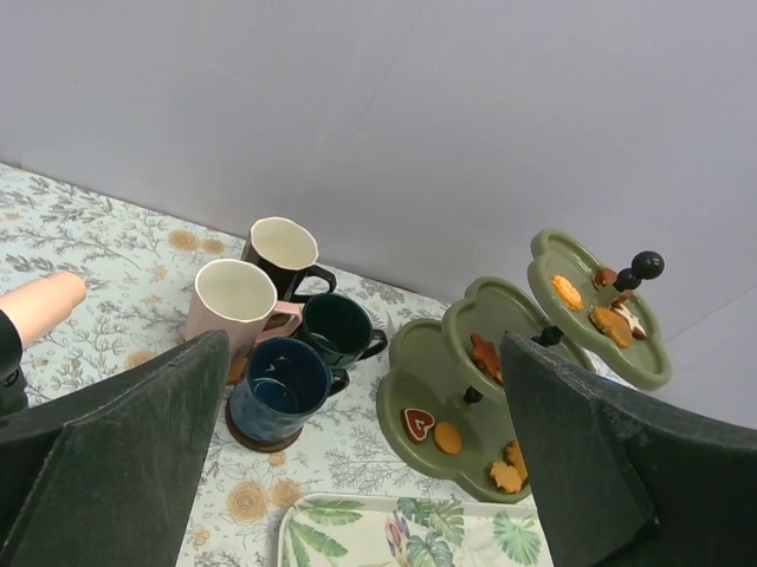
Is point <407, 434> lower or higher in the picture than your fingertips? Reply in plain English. Point <407, 434> is lower in the picture.
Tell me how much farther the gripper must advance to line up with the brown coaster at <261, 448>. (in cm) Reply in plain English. Moving straight along its axis, the tool tip reaches the level of the brown coaster at <261, 448> after 10.2 cm.
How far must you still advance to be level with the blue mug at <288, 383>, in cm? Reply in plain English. In the pointing direction, the distance still to close between the jaws and the blue mug at <288, 383> is 17.3 cm.
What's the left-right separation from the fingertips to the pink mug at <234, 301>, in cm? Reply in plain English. The left/right displacement of the pink mug at <234, 301> relative to the tool tip is 14.7 cm to the left.
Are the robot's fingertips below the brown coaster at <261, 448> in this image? No.
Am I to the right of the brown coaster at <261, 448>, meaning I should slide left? Yes
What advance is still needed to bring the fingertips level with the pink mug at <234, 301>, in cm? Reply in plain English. Moving straight along its axis, the tool tip reaches the level of the pink mug at <234, 301> after 23.1 cm.
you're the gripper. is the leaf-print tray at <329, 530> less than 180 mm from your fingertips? No
